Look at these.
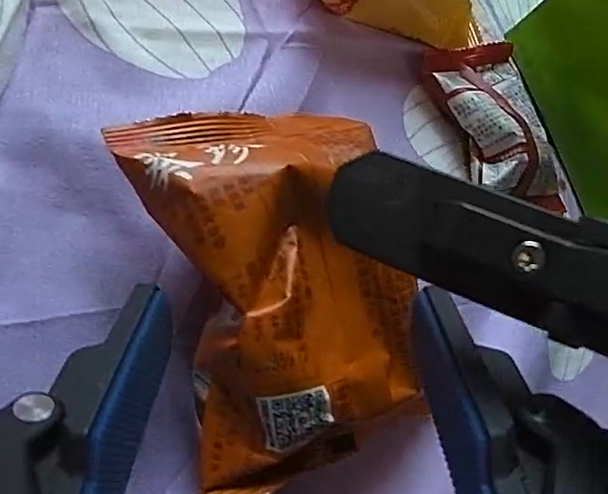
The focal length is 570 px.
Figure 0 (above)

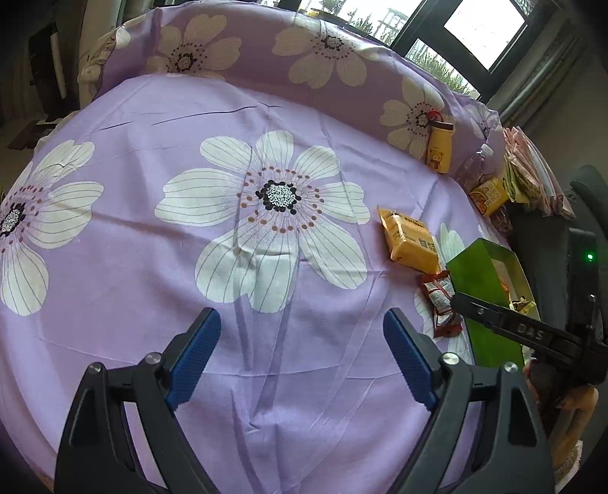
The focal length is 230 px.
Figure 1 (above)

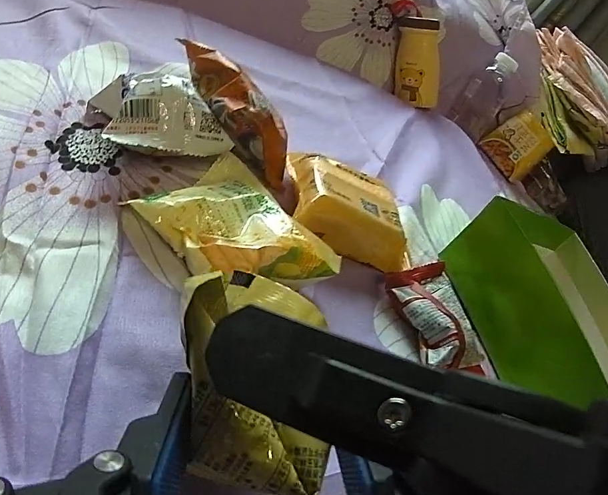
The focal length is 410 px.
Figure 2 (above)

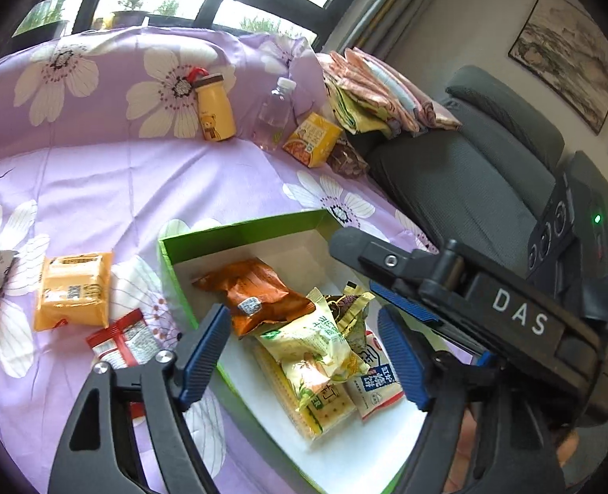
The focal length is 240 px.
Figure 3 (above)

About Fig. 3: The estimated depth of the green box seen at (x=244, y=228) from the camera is 21.8 centimetres.
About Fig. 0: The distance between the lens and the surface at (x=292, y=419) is 11.9 centimetres.
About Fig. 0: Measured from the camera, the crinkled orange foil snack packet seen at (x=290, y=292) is 11.9 centimetres away.
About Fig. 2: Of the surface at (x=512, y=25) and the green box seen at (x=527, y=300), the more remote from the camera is the surface at (x=512, y=25).
